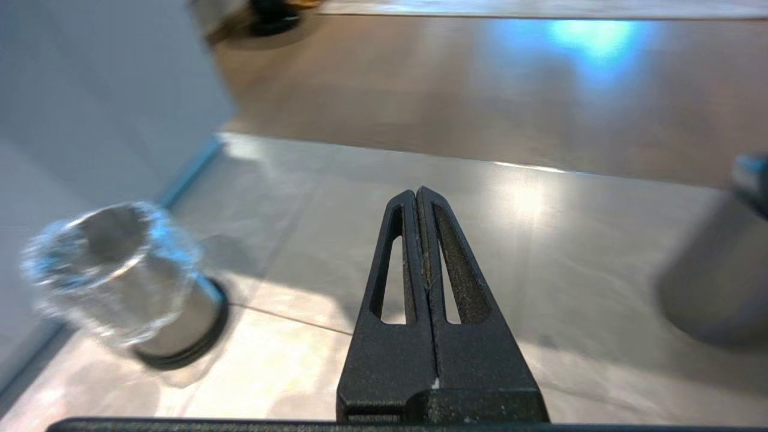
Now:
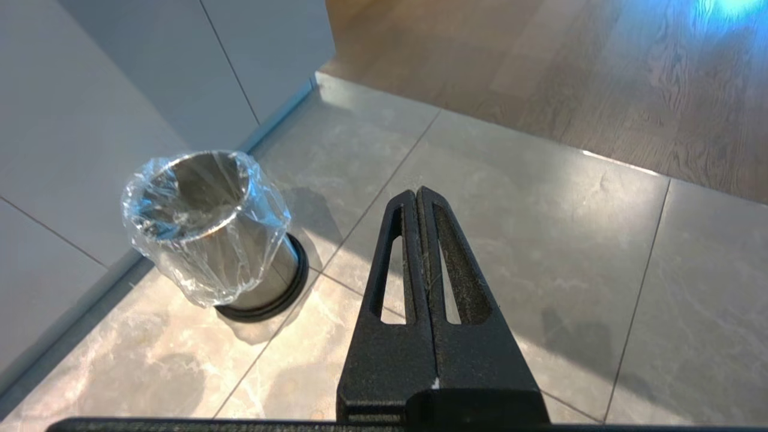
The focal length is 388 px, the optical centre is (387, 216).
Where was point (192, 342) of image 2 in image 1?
[117, 404]
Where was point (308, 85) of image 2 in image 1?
[212, 144]
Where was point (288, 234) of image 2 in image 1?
[207, 276]
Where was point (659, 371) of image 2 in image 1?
[549, 321]
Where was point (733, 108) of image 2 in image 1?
[570, 108]
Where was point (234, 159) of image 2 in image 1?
[138, 207]
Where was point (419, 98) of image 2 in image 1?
[319, 140]
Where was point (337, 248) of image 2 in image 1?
[259, 281]
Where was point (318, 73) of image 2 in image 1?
[221, 133]
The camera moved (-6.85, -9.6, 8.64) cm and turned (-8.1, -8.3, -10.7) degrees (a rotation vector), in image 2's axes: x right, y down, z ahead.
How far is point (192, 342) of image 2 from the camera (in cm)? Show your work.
Same point in image 1: (117, 404)
Lens distortion: small
With the camera's turn undone = (117, 404) rotated by (8.1, 8.3, 10.7) degrees = (182, 287)
Parallax in y = 287 - 342 = -55 px
Pixels from centre = 287 - 216 = 71 px
Depth = (focal length * move down - pixels from centre * move ahead) / parallax = (388 * (-9.6) - 71 * 8.64) / (-55) = (-3724.8 - 613.44) / (-55) = -4338.24 / (-55) = 78.9 cm
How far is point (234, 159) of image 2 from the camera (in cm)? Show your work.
Same point in image 1: (138, 207)
Lens distortion: small
With the camera's turn undone = (138, 207) rotated by (8.1, 8.3, 10.7) degrees = (217, 116)
Parallax in y = 116 - 159 = -43 px
Pixels from centre = 116 - 216 = -100 px
Depth = (focal length * move down - pixels from centre * move ahead) / parallax = (388 * (-9.6) - (-100) * 8.64) / (-43) = (-3724.8 - (-864)) / (-43) = -2860.8 / (-43) = 66.5 cm
